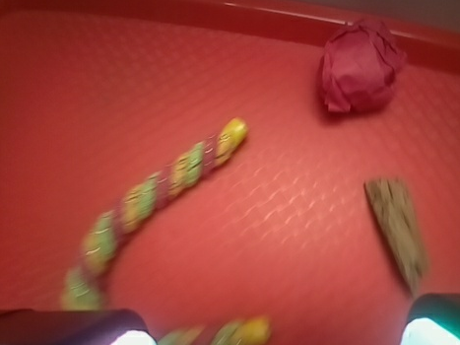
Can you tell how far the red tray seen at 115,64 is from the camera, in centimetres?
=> roughly 20.3 cm
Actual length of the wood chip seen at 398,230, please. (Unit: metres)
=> roughly 0.061 m
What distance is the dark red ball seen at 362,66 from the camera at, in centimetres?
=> roughly 16.7 cm
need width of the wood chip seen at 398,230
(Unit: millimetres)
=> roughly 20 mm
